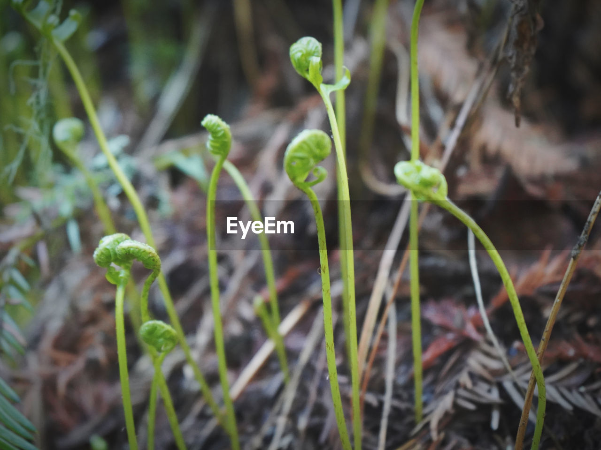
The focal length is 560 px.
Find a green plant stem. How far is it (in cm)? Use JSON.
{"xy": [142, 219], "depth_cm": 19.8}
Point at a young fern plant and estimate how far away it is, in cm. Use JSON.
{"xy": [266, 266], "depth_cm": 21.5}
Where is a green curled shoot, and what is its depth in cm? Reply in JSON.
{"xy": [307, 157], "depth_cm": 15.0}
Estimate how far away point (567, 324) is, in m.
0.21
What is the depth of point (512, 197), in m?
0.25
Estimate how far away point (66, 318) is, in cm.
26.2
